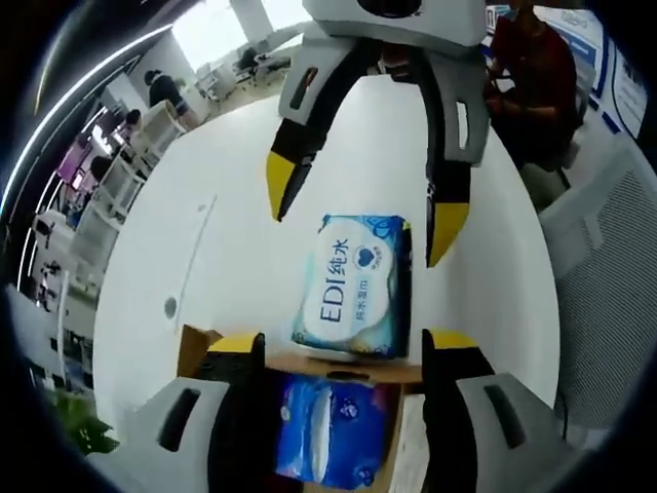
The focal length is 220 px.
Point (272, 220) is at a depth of 322 millimeters.
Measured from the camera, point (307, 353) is 219 millimeters away.
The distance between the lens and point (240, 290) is 278 millimeters.
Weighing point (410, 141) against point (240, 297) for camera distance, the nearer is point (240, 297).
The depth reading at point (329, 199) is 314 millimeters.
